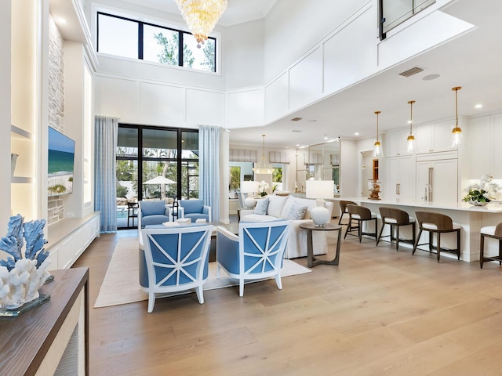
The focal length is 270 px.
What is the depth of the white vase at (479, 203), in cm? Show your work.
Opposite edges: (469, 201), (487, 204)
Actual size ≈ 28.8 cm
Size in pixels = √((487 - 469)² + (204 - 201)²) = 18 px
Depth = focal length · actual size / size in pixels = 270 · 28.8 / 18 = 432.0 cm
